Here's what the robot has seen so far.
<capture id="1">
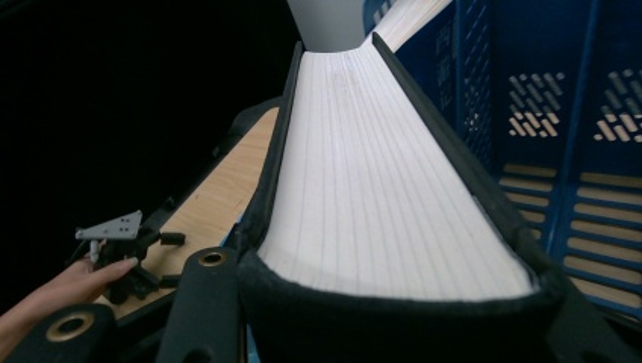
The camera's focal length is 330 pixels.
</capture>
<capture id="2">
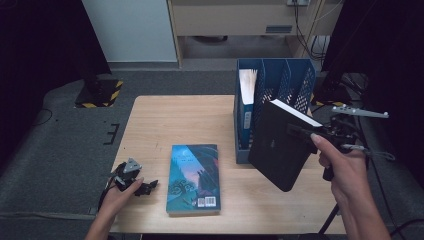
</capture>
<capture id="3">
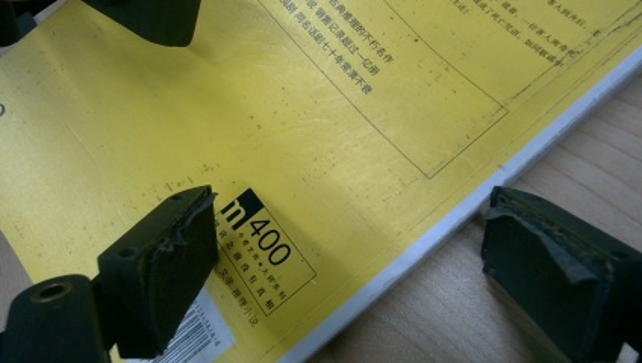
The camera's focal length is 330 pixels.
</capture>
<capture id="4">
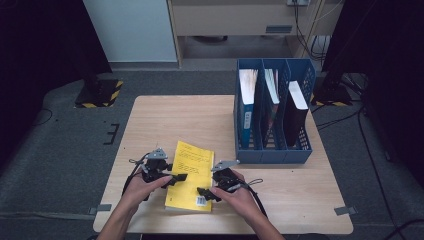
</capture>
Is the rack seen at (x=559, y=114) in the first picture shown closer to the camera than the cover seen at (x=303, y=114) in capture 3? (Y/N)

N.

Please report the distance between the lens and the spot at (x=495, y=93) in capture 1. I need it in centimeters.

37.4

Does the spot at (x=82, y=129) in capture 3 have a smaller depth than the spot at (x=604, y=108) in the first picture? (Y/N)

Y.

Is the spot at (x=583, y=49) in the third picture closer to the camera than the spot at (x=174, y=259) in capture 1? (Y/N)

Y.

